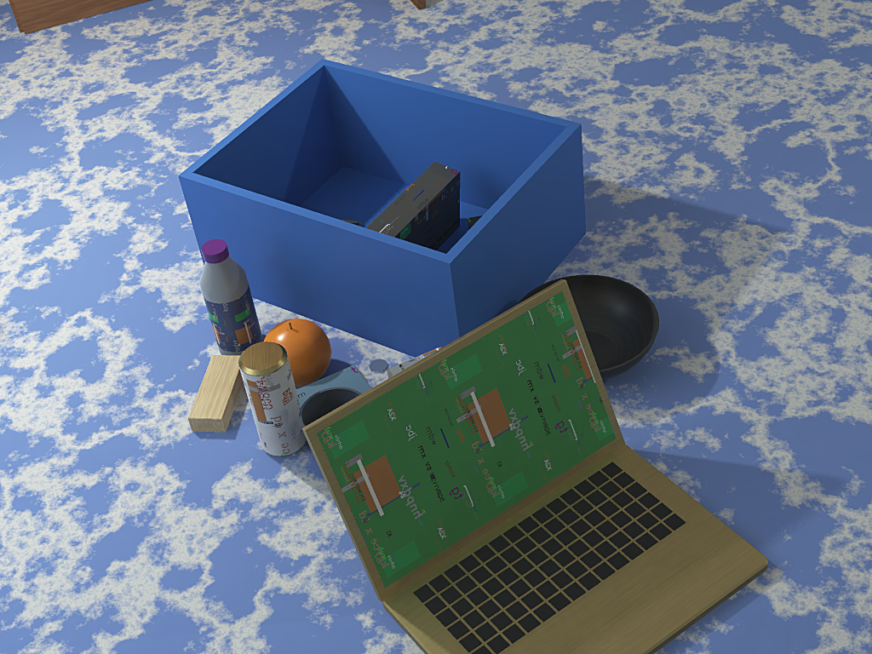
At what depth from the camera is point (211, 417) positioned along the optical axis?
1.532 metres

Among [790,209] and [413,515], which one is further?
[790,209]

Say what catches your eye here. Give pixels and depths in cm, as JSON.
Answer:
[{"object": "laptop", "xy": [520, 501], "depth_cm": 139.2}, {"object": "coin", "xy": [378, 365], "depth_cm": 159.8}]

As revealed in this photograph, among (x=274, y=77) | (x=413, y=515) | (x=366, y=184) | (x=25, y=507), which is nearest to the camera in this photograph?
(x=413, y=515)

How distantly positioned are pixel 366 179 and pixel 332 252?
34.6 cm

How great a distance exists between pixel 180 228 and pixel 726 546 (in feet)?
2.968

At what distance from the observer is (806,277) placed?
1.636 m

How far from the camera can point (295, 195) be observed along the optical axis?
1.844 m

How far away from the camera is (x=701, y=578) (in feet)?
4.276

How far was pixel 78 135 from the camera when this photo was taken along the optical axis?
206.8cm

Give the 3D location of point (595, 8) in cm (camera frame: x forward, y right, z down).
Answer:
(219.0, 26.2, -52.3)

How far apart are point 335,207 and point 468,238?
0.404 m

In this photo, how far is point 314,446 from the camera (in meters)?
1.272

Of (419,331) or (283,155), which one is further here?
(283,155)

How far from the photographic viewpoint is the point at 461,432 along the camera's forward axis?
4.421 ft

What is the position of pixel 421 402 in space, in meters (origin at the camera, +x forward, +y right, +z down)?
(1.321, -0.015, 0.075)

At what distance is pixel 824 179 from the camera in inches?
70.04

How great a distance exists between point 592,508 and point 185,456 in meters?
0.470
